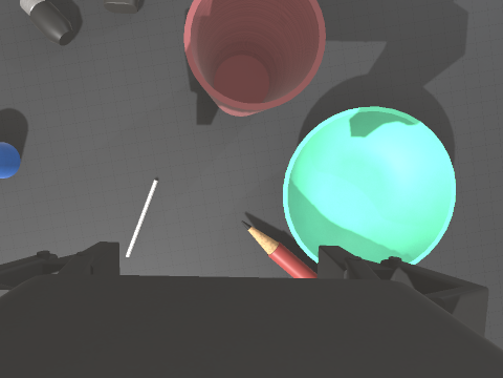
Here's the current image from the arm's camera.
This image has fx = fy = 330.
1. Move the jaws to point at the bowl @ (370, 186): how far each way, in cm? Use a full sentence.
Before approaching the bowl, the arm must first move 11.2 centimeters right and 2.8 centimeters up.
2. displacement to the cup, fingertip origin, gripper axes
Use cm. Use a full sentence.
The fingertips will meet the cup after a gripper-frame move of 2.4 centimeters right, 12.3 centimeters up and 8.8 centimeters forward.
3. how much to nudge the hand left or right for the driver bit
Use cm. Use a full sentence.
Measured sideways from the fingers, the position of the driver bit is 5.8 centimeters left.
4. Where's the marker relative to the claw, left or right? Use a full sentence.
To bring the tool in line with the marker, nudge it right.
